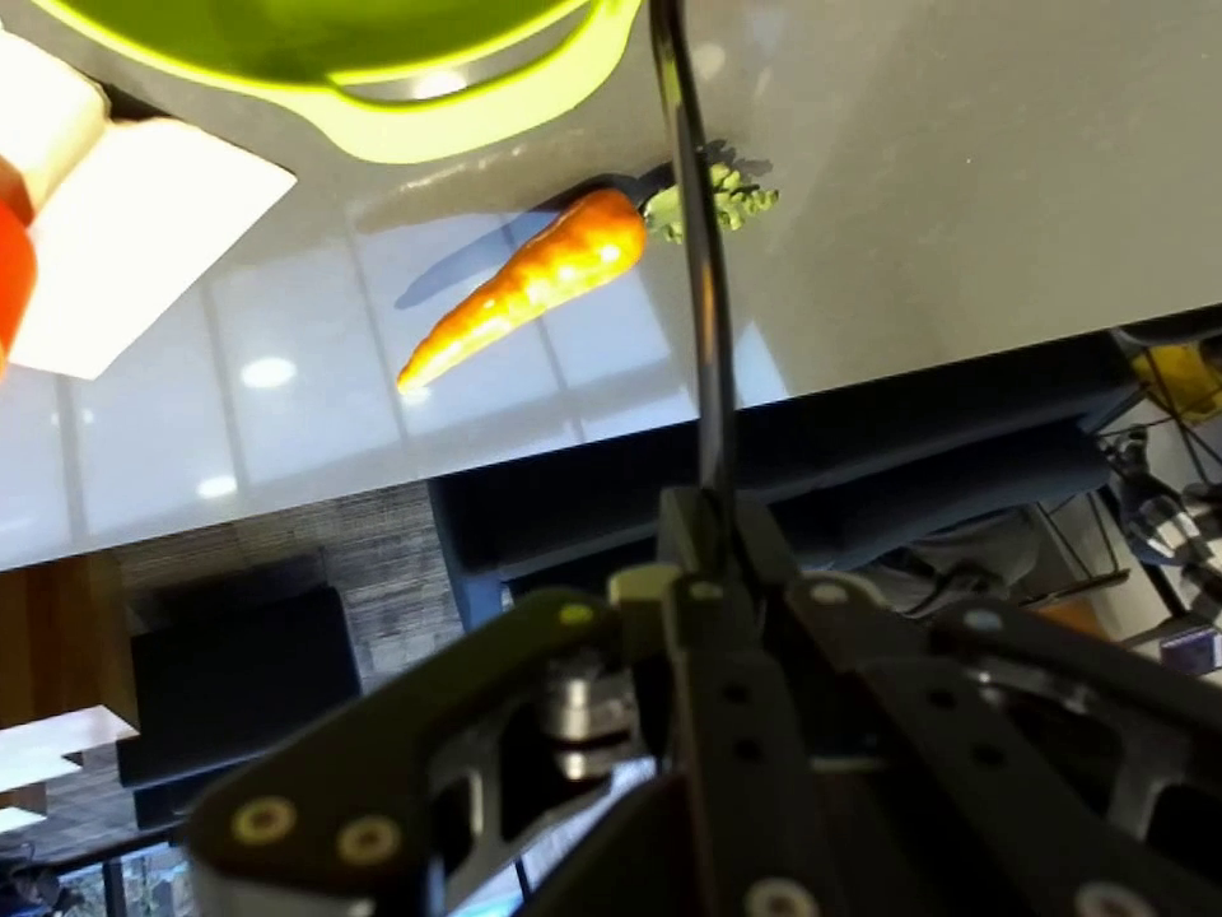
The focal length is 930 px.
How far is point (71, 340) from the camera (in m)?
0.42
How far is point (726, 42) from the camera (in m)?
0.39
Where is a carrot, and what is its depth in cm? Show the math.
Pixel: (586, 246)
Edges: (403, 390), (636, 208)
Size in pixels = sqrt((636 - 403)^2 + (390 - 208)^2) = 296 px
Actual size: about 13.9 cm
Depth = focal length * actual size / size in pixels = 930 * 13.9 / 296 = 43.7 cm
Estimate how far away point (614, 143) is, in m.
0.42
